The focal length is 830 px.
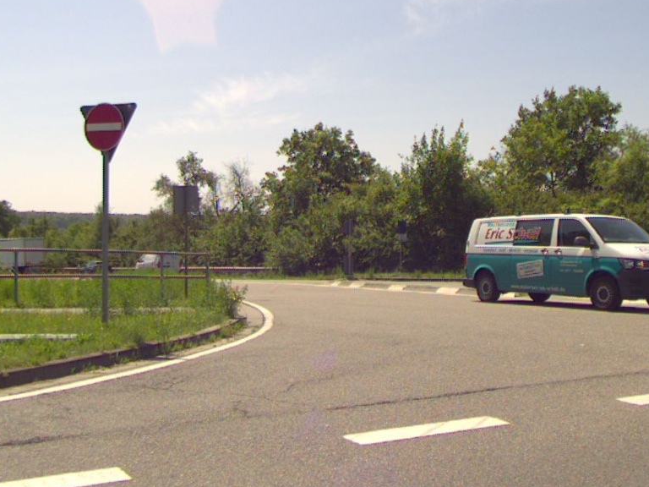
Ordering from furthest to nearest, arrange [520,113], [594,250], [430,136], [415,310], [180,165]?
1. [180,165]
2. [520,113]
3. [430,136]
4. [594,250]
5. [415,310]

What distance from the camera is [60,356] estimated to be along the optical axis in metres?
8.14

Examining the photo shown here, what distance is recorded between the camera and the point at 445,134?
43.2 meters

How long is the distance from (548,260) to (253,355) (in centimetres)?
1037

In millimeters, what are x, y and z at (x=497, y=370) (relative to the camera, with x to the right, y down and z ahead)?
(1663, 1179, 8201)

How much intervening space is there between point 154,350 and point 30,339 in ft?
4.68

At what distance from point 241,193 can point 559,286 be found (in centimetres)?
4438

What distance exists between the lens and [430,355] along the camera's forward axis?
9072mm

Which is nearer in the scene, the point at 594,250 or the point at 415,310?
the point at 415,310

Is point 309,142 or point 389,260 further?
point 309,142

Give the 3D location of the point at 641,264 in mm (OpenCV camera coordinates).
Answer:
(6160, 386, 16557)

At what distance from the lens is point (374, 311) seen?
14.6m

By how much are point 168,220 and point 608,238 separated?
194 ft

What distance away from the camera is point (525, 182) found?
45229 mm

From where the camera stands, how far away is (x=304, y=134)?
2325 inches

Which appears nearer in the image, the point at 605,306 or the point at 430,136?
the point at 605,306

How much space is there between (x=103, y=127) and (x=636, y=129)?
37.5 m

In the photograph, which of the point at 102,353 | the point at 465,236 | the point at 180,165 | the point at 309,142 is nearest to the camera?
the point at 102,353

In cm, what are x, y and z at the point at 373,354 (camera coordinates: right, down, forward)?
(52, 114, 898)

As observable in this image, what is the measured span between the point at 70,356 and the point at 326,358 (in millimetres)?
2674

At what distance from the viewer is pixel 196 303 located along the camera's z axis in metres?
12.8

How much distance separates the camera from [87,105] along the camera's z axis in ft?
34.9

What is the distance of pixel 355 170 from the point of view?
58.8 m
